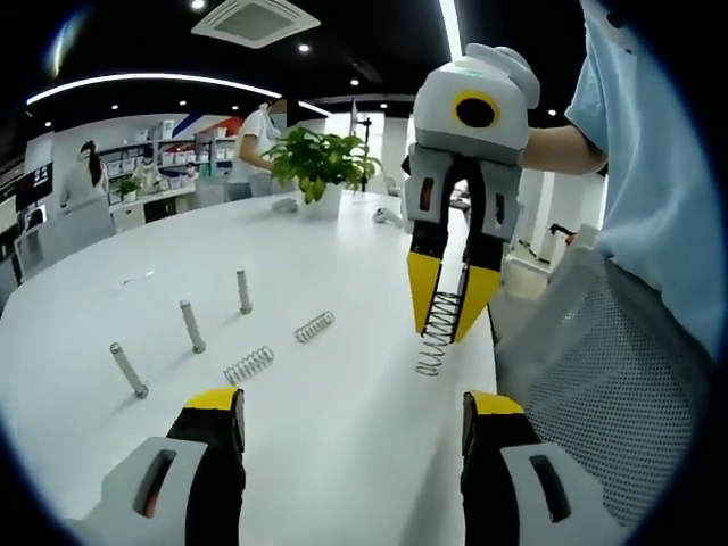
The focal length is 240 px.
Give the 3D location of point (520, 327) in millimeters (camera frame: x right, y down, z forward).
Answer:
(198, 54, 240)

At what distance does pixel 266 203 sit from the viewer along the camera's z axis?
111.3 cm

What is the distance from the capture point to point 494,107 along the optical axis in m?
0.09

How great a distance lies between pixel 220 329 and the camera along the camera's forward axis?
0.24 metres

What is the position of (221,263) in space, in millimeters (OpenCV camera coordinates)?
(-265, -37, 409)

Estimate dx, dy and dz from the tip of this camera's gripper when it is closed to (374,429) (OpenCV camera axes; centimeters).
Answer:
(0.9, 5.5, 4.5)

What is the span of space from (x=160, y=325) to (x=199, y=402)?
0.23 metres

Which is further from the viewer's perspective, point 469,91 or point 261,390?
point 261,390

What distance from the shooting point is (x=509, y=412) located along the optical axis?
0.248 feet

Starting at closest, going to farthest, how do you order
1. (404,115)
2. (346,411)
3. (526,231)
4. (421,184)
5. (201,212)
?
(421,184), (346,411), (201,212), (526,231), (404,115)

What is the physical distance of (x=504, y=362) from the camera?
0.787 ft

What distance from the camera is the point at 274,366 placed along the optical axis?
208 millimetres

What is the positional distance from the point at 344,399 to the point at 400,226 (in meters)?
0.69

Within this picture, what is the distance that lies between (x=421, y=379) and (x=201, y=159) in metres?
5.21

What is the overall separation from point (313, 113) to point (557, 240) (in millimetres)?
6331

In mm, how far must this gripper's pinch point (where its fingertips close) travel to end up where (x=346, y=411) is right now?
76

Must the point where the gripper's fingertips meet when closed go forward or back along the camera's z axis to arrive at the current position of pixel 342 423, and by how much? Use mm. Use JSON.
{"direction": "forward", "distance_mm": 47}

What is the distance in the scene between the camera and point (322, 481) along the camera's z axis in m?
0.12

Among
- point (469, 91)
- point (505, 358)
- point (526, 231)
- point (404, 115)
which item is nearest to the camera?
point (469, 91)

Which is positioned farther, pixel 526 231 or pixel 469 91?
pixel 526 231

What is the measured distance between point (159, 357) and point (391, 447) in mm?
243

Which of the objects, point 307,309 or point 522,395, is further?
point 307,309

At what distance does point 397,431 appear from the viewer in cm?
15.9

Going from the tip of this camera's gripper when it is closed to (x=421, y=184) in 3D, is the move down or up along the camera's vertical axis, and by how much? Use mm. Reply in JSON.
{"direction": "up", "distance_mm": 123}

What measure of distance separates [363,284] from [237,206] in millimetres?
950

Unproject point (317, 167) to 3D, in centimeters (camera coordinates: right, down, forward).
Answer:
(-12.8, -36.3, 69.0)

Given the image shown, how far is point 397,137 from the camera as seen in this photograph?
4.81 metres
